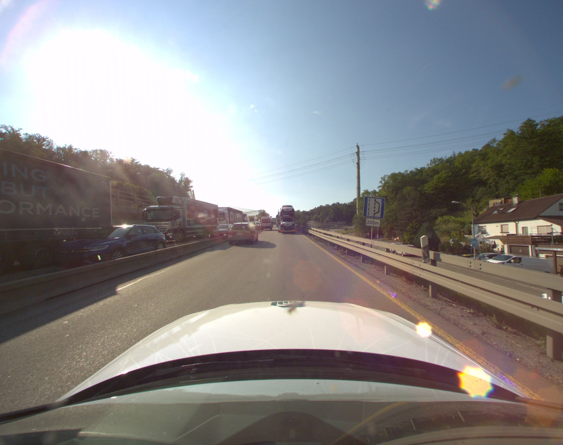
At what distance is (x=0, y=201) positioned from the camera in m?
6.58

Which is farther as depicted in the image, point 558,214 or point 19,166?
point 558,214

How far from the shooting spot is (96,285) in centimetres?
531

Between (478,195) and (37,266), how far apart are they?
290ft

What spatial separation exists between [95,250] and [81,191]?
3925 mm

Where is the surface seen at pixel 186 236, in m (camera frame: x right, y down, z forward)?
(-8.61, 1.28, 18.30)

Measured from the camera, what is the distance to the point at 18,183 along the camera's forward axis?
7067mm

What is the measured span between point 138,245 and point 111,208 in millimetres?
4100

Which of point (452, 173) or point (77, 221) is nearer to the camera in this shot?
point (77, 221)

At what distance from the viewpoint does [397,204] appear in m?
72.7

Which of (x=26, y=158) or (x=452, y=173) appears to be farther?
(x=452, y=173)

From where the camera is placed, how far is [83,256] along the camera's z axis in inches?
275

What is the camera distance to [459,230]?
4420 cm

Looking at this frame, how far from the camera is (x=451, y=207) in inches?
2717

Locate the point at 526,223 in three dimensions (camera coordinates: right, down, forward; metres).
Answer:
(30.80, 0.23, 26.87)

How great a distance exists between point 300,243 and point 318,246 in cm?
195

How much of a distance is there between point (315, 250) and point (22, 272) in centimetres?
1145

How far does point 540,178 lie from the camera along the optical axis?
117ft

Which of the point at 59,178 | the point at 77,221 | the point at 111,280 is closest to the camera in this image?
the point at 111,280

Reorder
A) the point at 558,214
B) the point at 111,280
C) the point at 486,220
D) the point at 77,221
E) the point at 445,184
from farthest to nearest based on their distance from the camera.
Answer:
1. the point at 445,184
2. the point at 486,220
3. the point at 558,214
4. the point at 77,221
5. the point at 111,280

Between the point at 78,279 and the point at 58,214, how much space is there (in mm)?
5372

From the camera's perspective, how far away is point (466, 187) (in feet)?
226

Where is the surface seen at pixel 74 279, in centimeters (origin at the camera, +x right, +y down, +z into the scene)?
(-492, 133, 491)
